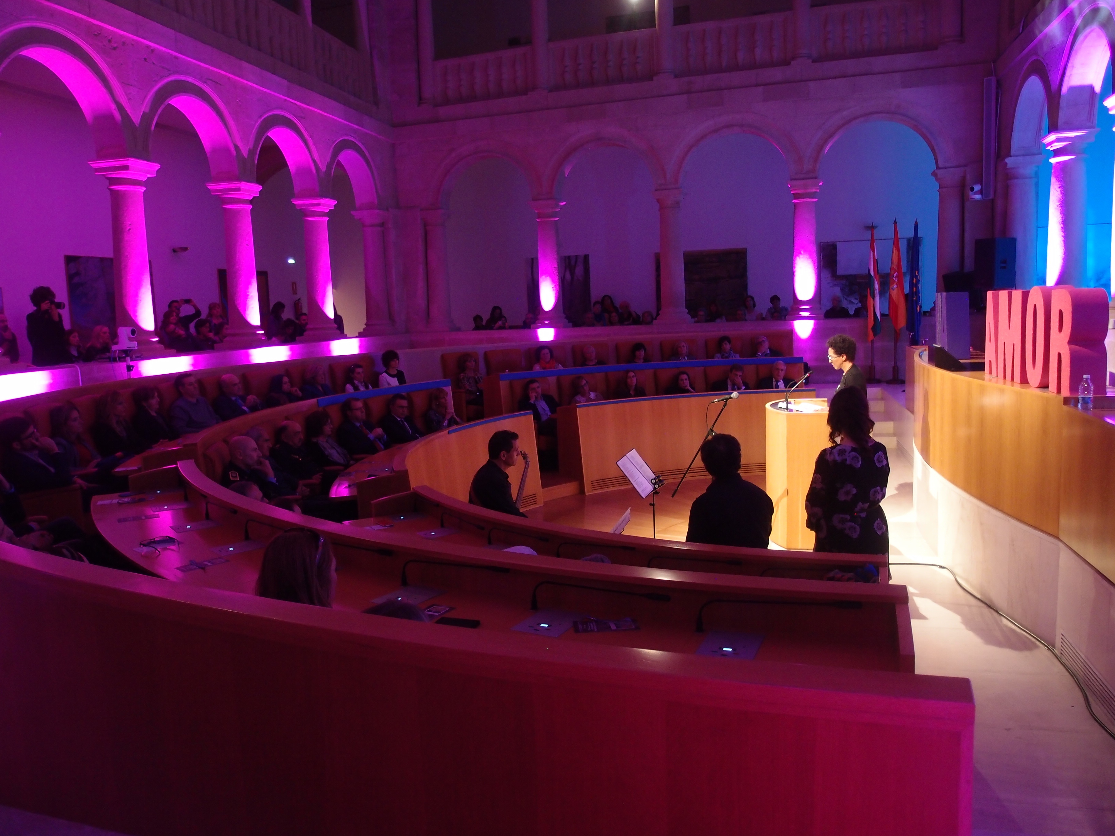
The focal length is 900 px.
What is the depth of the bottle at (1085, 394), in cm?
405.0
